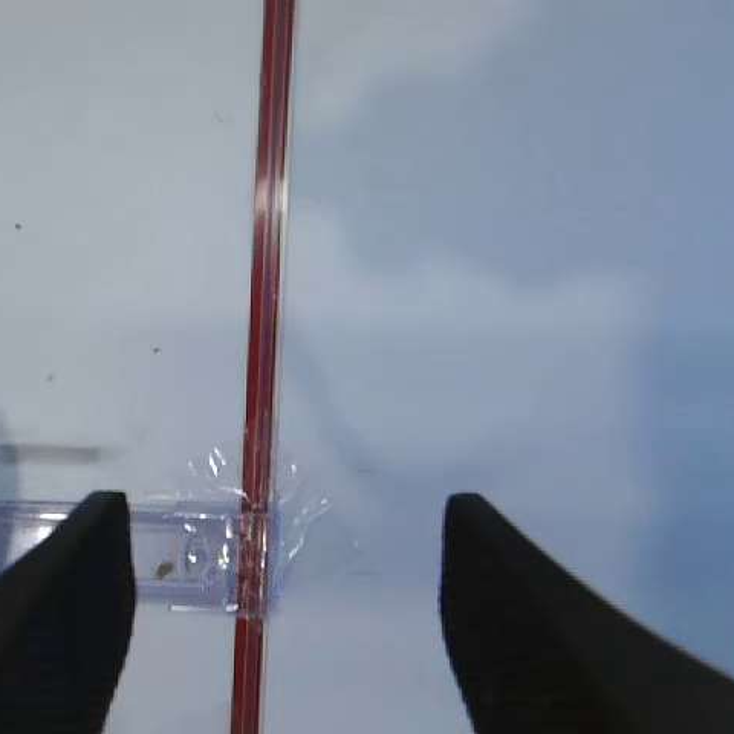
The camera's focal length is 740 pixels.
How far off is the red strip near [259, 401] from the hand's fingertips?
Around 15.6 cm.

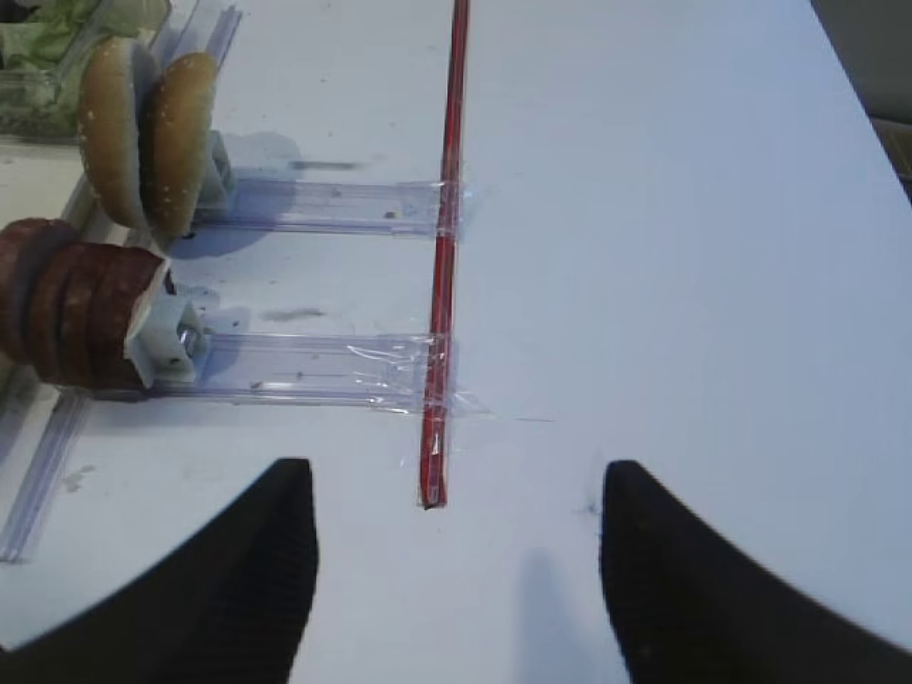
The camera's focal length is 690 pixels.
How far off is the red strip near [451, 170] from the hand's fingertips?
Around 32.4 cm.

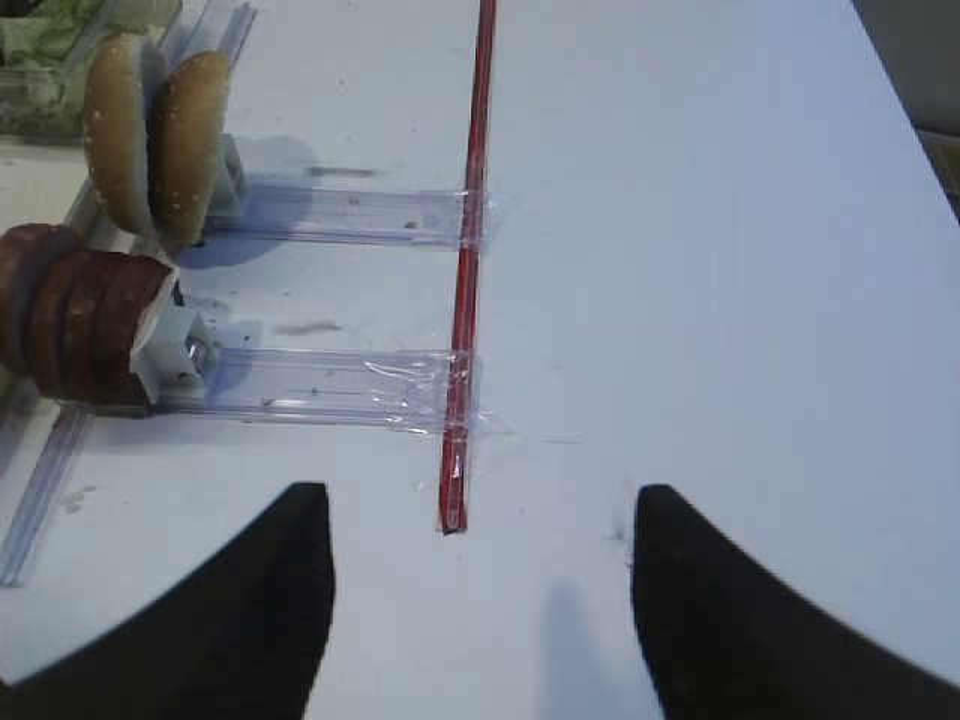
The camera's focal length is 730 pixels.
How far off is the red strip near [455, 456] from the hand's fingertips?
Around 19.8 cm.

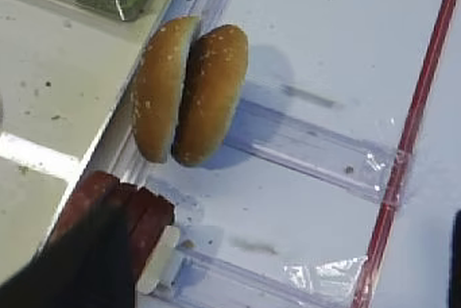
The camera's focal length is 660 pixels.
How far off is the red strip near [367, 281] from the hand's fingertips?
Around 32.1 cm.

